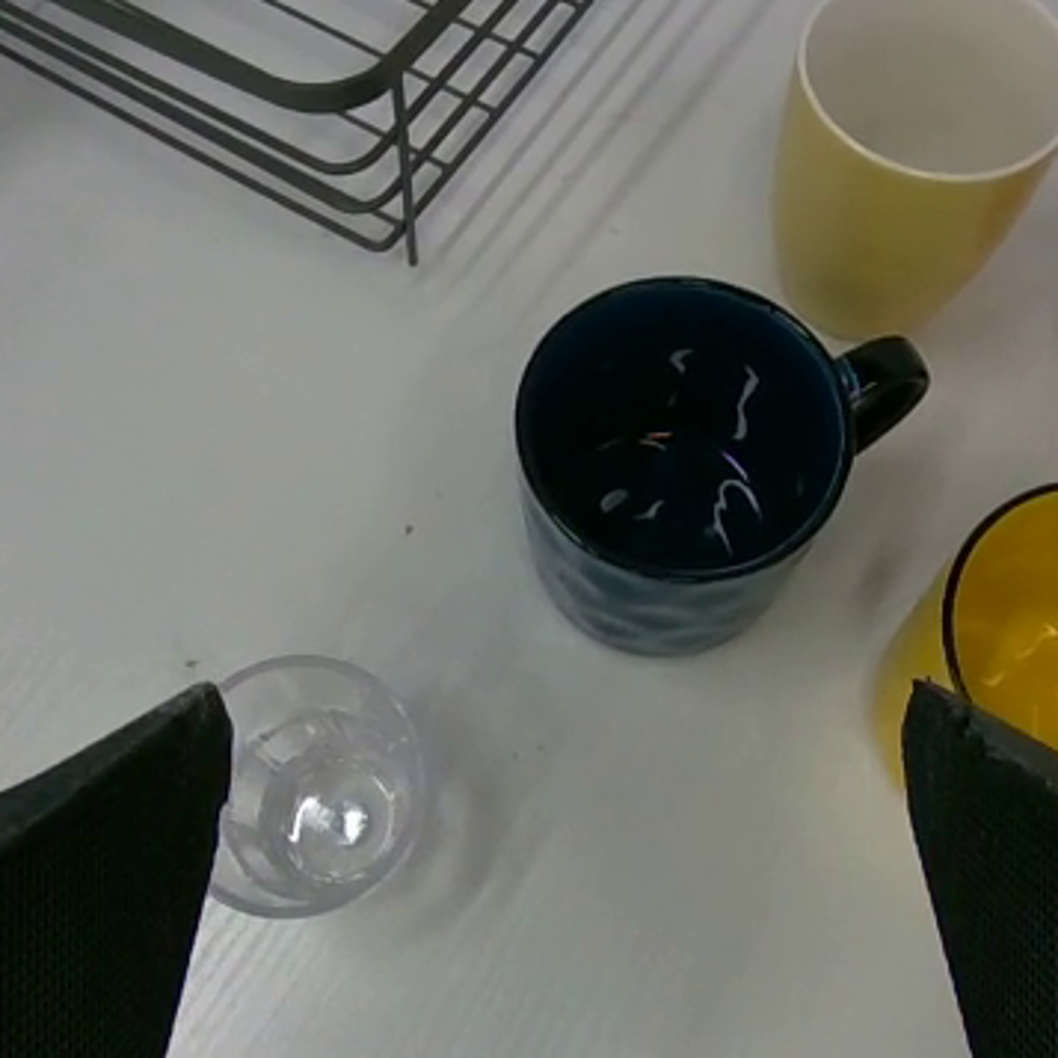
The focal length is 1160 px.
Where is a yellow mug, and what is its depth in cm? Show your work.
Position in the image: (940, 90)
Edge pixels: (804, 33), (1019, 215)
Size in the image = √((1019 − 804)² + (215 − 33)²) = 282 px
Real size ≈ 8.1 cm
Distance = focal length × real size / size in the image = 1160 × 8.1 / 282 = 33.3 cm
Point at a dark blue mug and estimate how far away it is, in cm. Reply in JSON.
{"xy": [689, 425], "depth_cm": 36.3}
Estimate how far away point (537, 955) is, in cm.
33.2
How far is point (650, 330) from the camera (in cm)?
32.5
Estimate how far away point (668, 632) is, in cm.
33.3
